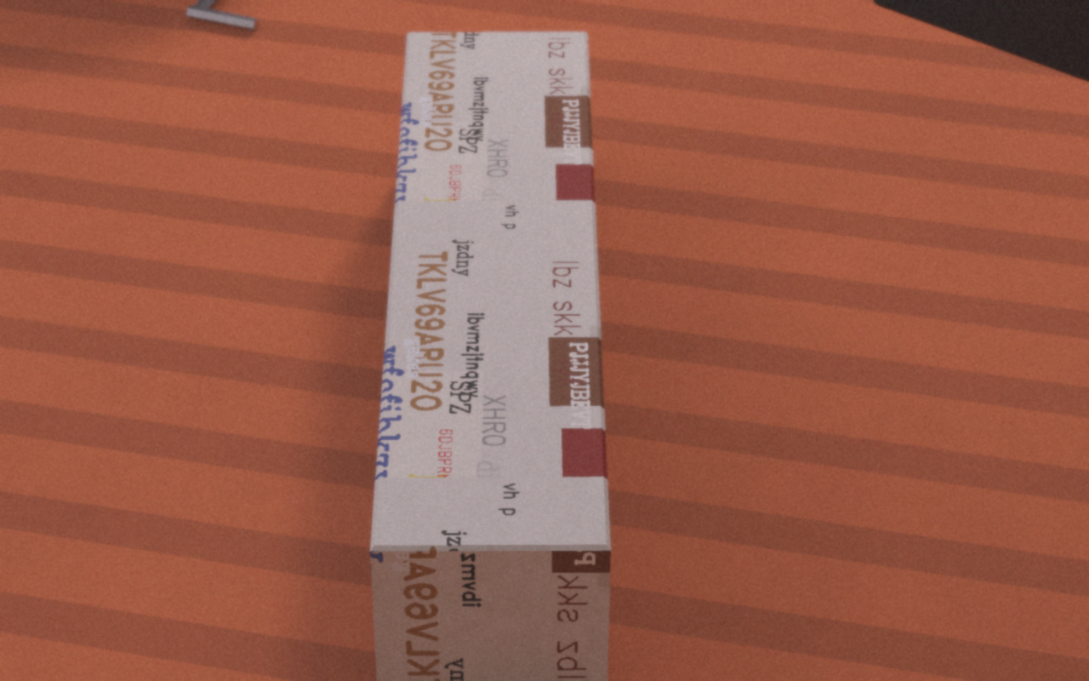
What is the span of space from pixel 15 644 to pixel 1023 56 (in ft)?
0.79

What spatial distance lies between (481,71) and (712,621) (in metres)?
0.17

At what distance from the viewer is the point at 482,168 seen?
0.57m

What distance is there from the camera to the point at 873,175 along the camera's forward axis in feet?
2.09

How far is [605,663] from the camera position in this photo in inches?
19.04

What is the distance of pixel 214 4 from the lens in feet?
2.32

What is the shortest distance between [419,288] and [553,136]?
0.221 feet

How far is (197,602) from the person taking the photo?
1.668 feet

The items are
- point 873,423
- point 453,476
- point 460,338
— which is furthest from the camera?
point 873,423

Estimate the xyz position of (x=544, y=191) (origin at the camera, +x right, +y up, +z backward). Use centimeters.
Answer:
(0.0, 3.4, -56.3)

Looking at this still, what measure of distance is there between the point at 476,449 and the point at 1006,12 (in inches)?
5.69

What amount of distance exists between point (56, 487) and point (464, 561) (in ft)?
0.37

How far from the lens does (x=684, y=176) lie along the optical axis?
0.64m

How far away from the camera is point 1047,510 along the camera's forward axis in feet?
1.75

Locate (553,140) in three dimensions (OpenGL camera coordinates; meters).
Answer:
(0.002, 0.046, -0.580)

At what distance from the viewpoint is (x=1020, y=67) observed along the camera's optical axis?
2.233ft

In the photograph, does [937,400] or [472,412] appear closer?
[472,412]

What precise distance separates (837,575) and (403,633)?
95 mm

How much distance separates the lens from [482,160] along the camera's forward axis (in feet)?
1.88

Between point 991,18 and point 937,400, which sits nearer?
point 991,18

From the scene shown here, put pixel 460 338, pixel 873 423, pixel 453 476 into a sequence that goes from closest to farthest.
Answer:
pixel 453 476 < pixel 460 338 < pixel 873 423

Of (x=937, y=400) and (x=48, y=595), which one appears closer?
(x=48, y=595)

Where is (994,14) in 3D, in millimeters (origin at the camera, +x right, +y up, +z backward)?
(94, 68, -522)
